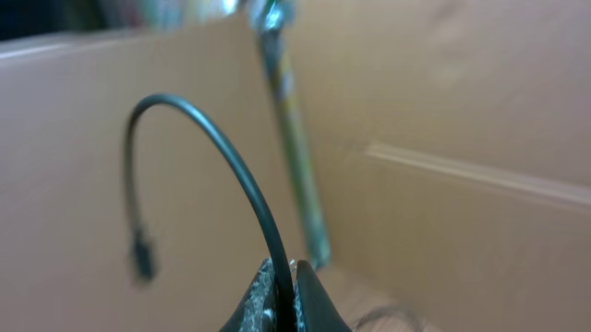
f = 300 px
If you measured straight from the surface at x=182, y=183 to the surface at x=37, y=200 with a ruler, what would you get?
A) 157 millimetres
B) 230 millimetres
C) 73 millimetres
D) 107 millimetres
B
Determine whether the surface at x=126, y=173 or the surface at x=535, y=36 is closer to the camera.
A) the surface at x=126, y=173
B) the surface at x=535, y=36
B
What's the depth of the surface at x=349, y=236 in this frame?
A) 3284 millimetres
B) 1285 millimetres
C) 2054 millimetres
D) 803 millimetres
D
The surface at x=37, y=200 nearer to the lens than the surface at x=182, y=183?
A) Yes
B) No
A
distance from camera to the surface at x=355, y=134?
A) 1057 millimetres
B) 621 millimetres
B
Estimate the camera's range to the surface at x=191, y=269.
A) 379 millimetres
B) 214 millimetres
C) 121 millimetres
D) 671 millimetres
D
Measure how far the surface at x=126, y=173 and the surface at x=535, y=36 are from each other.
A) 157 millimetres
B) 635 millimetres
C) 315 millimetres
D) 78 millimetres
B
